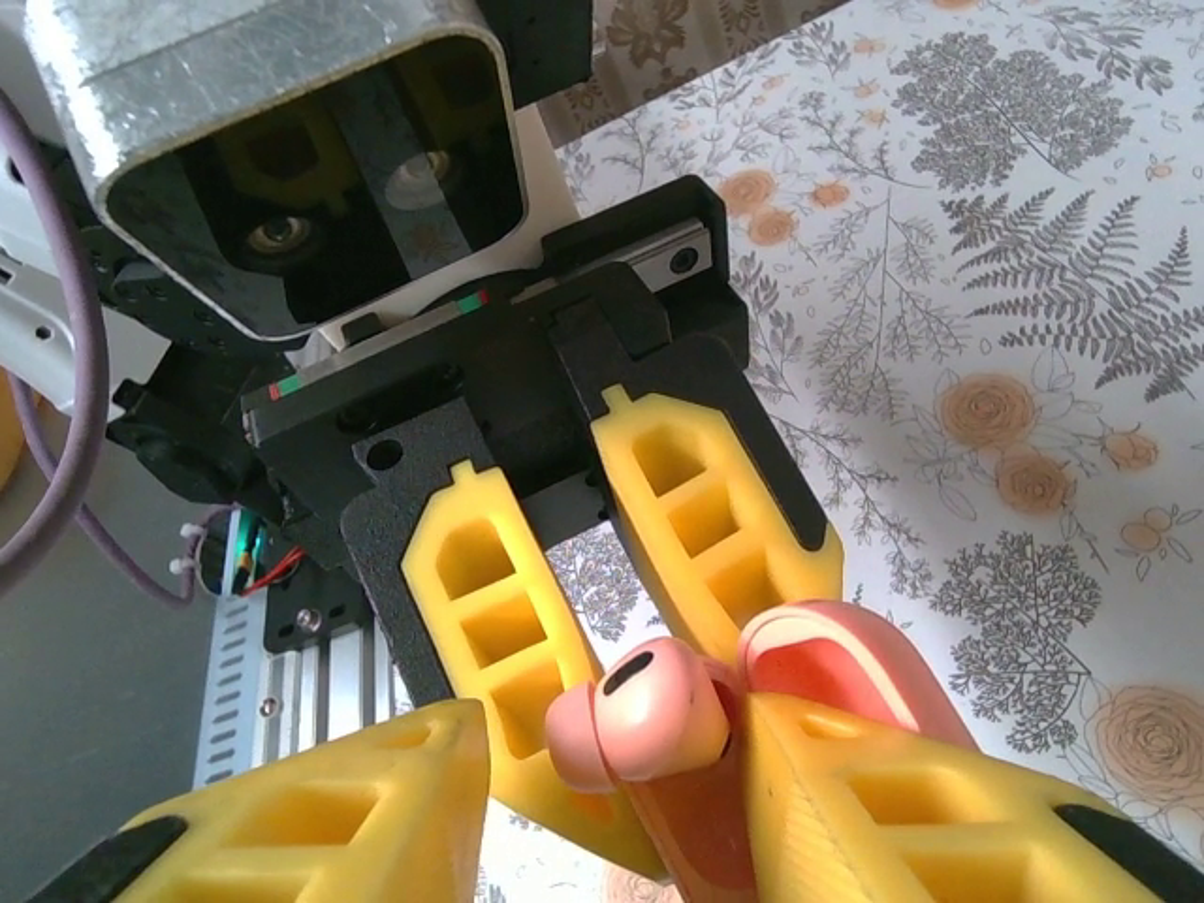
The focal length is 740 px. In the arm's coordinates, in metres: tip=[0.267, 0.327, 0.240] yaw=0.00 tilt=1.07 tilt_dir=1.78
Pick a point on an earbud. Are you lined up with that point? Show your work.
Earbud: pixel (649, 723)
Going straight down, the gripper lands at: (616, 730)
Offset right in the picture: about 0.007 m
Offset up in the picture: about -0.002 m
Picture right, in the arm's axes = (cos(yaw), sin(yaw)) = (cos(0.00), sin(0.00)) = (1.000, 0.000)
Picture up, in the arm's axes = (-sin(yaw), cos(yaw)) = (0.000, 1.000)
Move = offset right * picture right + offset up * picture up = 0.007 * (1.000, 0.000) + (-0.002) * (0.000, 1.000) = (0.007, -0.002) m
Target = tip + move = (0.267, 0.327) + (0.007, -0.002) = (0.274, 0.325) m
Distance to move = sqrt(0.007^2 + (-0.002)^2) = 0.007 m
Lined up (within 0.02 m)? 0.007 < 0.02, so yes
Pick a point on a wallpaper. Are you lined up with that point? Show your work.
Wallpaper: pixel (960, 183)
Going straight down, the gripper lands at: (616, 730)
Offset right in the picture: about 0.132 m
Offset up in the picture: about 0.325 m
Picture right, in the arm's axes = (cos(yaw), sin(yaw)) = (cos(0.00), sin(0.00)) = (1.000, 0.000)
Picture up, in the arm's axes = (-sin(yaw), cos(yaw)) = (0.000, 1.000)
Move = offset right * picture right + offset up * picture up = 0.132 * (1.000, 0.000) + 0.325 * (0.000, 1.000) = (0.132, 0.325) m
Target = tip + move = (0.267, 0.327) + (0.132, 0.325) = (0.399, 0.652) m
Distance to move = sqrt(0.132^2 + 0.325^2) = 0.351 m
Lined up (within 0.02 m)? 0.351 >= 0.02, so no
